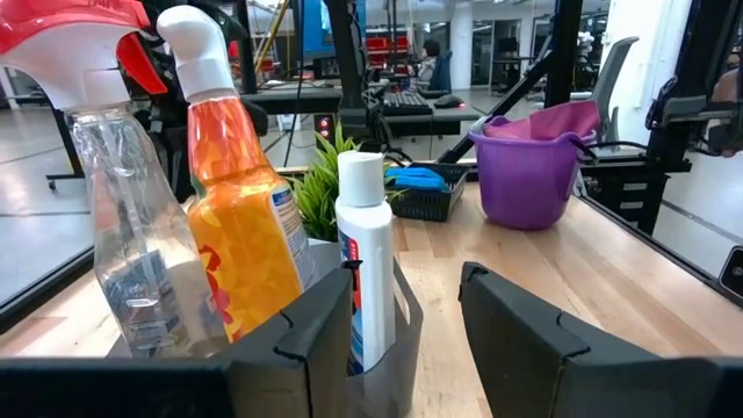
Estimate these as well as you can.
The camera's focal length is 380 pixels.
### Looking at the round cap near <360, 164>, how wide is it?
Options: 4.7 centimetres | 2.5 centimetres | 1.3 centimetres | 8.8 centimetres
2.5 centimetres

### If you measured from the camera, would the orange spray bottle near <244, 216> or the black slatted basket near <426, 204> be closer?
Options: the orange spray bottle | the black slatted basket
the orange spray bottle

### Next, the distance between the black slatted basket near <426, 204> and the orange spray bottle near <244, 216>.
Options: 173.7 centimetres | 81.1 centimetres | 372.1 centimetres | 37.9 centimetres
37.9 centimetres

